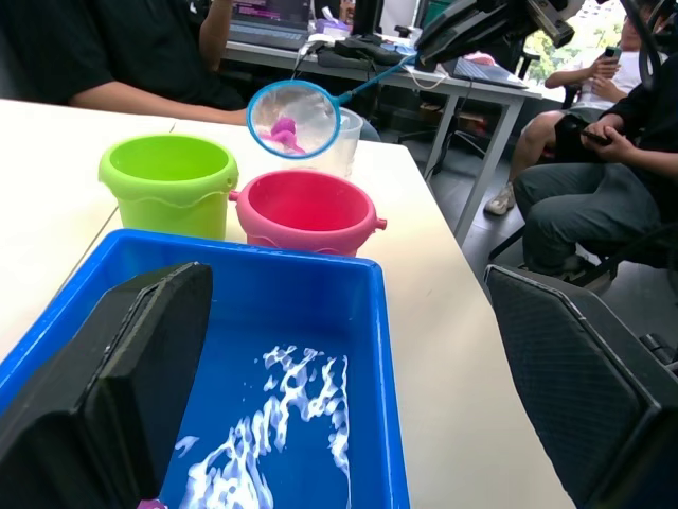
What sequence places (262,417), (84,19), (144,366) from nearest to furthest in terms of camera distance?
(144,366)
(262,417)
(84,19)

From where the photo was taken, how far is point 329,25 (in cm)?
121.9

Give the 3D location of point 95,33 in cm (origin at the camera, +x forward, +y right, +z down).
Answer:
(83.1, -48.7, -44.8)

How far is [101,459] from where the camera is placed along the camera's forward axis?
0.185 ft

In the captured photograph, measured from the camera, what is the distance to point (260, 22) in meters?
1.138

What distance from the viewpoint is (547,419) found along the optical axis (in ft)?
0.241

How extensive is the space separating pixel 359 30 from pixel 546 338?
3.895 feet

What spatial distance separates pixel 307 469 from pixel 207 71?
100.7cm

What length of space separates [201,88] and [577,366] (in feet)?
3.506

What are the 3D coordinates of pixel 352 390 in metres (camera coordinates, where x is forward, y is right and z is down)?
(0.268, 0.010, 0.088)

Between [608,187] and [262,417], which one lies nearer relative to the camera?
[262,417]

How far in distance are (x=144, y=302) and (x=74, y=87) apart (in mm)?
960

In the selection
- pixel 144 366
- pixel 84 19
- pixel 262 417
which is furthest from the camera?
pixel 84 19

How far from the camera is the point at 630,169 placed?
3.560 ft

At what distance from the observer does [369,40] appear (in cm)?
105.7

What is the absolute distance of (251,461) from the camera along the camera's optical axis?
22.9cm

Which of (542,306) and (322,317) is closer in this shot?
(542,306)

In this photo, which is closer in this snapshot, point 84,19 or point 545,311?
point 545,311

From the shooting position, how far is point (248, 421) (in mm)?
249

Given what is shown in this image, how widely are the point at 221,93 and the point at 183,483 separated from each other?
3.225 feet

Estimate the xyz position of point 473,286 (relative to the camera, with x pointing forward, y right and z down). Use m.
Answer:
(0.412, 0.135, 0.032)

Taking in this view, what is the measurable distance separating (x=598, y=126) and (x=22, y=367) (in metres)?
1.348

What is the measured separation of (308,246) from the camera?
29.6cm
